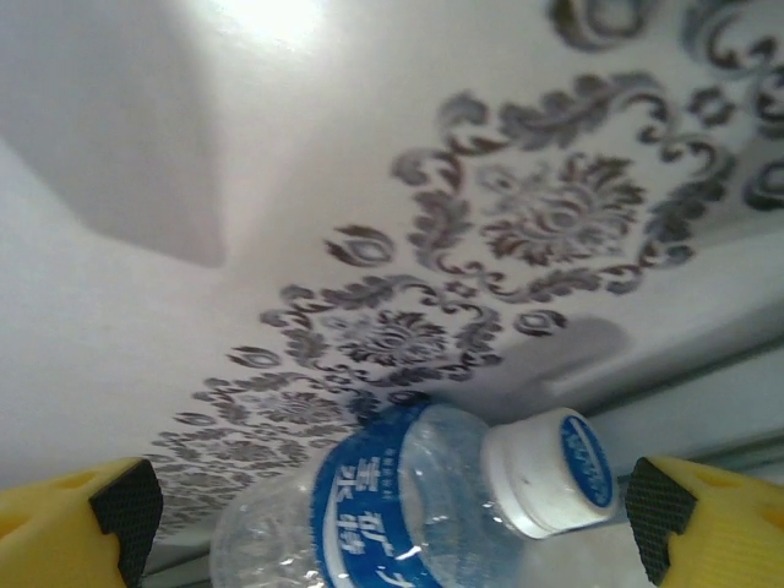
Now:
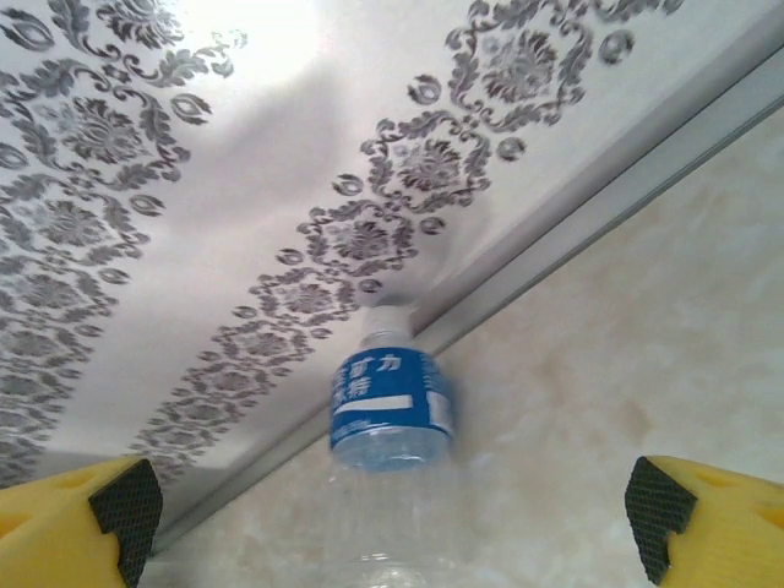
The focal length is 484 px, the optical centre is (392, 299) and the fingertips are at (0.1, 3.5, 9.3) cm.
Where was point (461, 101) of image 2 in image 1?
[438, 262]
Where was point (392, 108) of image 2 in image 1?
[306, 269]
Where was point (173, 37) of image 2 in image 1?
out of view
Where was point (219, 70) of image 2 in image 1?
out of view
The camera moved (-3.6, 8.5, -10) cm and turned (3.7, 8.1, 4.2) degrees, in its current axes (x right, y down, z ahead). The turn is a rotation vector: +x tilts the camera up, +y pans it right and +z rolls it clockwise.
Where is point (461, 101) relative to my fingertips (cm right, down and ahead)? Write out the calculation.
Same point in image 1: (438, 262)
Lens distortion: small
With the camera's turn undone = (438, 262) rotated by (-3.7, -8.1, -4.2) degrees = (368, 293)
Shift in y = 293 - 101 = 192 px
Pixels from centre = 293 - 299 = -6 px
Depth = (focal length * move down - pixels from centre * move ahead) / shift = (484 * 8.5 - (-6) * (-10)) / 192 = (4114 - 60) / 192 = 4054 / 192 = 21.1 cm
Right of the camera = (x - centre x) * depth / focal length = (461 - 392) * 21.1 / 484 = 3.0 cm
Down from the camera = (y - centre y) * depth / focal length = (101 - 299) * 21.1 / 484 = -8.6 cm
From the fingertips = (right, down, depth) - fingertips = (3.0, -8.6, 21.1) - (0.1, 3.5, 9.3) = (2.9, -12.1, 11.8) cm
Between the fingers? no
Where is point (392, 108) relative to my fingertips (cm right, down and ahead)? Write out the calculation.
Same point in image 1: (306, 269)
Lens distortion: small
With the camera's turn undone = (306, 269) rotated by (-3.7, -8.1, -4.2) degrees = (232, 309)
Shift in y = 309 - 108 = 201 px
Pixels from centre = 309 - 299 = 10 px
Depth = (focal length * move down - pixels from centre * move ahead) / shift = (484 * 8.5 - 10 * (-10)) / 201 = (4114 - (-100)) / 201 = 4214 / 201 = 21.0 cm
Right of the camera = (x - centre x) * depth / focal length = (392 - 392) * 21.0 / 484 = 0.0 cm
Down from the camera = (y - centre y) * depth / focal length = (108 - 299) * 21.0 / 484 = -8.3 cm
From the fingertips = (right, down, depth) - fingertips = (0.0, -8.3, 21.0) - (0.1, 3.5, 9.3) = (-0.1, -11.8, 11.7) cm
Between the fingers? no
